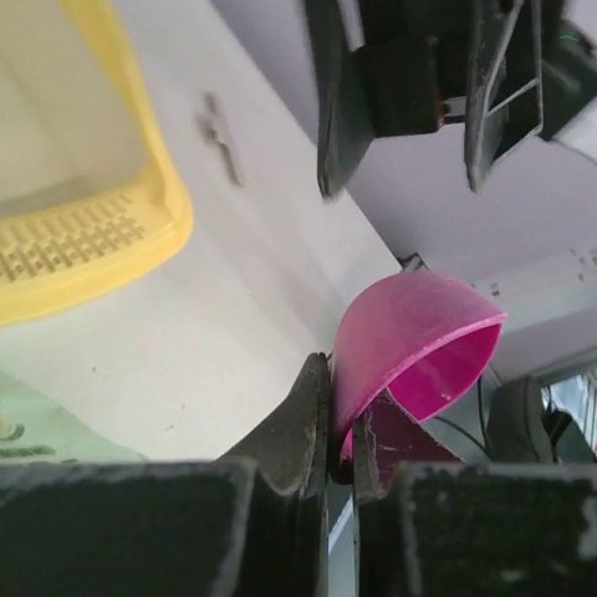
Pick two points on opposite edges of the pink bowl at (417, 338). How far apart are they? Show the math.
Physical size ≈ 3.8 cm
Edges: (334, 386), (491, 304)
Apparent size = √((491 - 334)² + (386 - 304)²) = 177 px
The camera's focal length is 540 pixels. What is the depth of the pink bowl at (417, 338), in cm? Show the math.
Depth = focal length × physical size / apparent size = 540 × 3.8 / 177 = 11.6 cm
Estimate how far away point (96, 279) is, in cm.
38.8
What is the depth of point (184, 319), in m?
0.537
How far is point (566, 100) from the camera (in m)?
0.345
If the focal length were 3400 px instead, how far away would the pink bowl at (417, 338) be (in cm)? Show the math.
Depth = focal length × physical size / apparent size = 3400 × 3.8 / 177 = 73.0 cm
